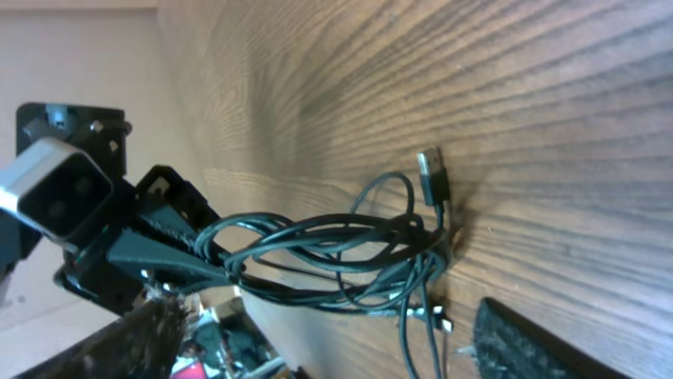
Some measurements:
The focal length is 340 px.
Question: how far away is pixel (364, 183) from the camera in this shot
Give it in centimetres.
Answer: 26.0cm

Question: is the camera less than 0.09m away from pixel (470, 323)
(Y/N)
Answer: N

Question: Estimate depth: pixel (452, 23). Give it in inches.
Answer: 6.2in

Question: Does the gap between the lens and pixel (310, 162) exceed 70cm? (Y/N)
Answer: N

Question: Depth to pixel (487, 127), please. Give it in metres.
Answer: 0.159m

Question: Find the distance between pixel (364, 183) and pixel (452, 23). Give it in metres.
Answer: 0.130m

